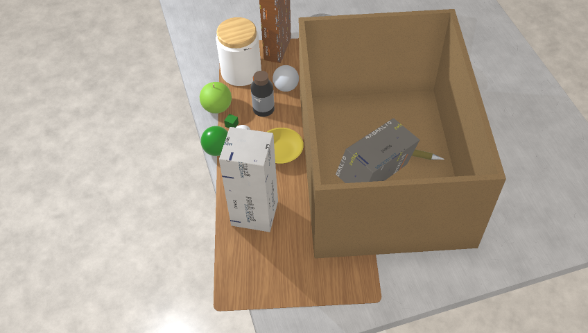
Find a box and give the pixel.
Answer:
(378, 154)

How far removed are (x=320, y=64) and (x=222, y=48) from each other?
20.7 cm

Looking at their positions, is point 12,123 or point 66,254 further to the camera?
point 12,123

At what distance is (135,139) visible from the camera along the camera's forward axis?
2230 millimetres

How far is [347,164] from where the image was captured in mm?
1185

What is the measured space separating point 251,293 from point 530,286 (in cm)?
103.0

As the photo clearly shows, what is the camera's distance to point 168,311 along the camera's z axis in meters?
1.862

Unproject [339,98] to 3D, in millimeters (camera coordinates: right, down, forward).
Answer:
(98, -146, 1444)

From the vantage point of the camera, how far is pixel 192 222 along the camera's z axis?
203.3cm

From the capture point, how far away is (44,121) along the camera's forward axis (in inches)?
89.95

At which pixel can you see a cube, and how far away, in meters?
(231, 121), 1.389 meters

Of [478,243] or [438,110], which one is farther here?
[438,110]

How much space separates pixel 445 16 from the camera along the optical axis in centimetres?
128.6

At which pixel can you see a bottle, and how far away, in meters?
(262, 94), 1.366 meters

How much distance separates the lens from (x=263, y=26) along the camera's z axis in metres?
1.437

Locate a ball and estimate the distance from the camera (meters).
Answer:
(286, 78), 1.420 meters

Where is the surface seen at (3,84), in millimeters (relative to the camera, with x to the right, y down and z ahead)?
(-1038, -291, 2389)

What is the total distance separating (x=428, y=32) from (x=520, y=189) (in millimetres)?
354

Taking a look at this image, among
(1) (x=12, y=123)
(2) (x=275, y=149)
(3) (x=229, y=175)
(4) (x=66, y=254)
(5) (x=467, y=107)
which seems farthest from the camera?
(1) (x=12, y=123)

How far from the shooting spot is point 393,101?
1.436m

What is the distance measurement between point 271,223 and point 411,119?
38.5 centimetres
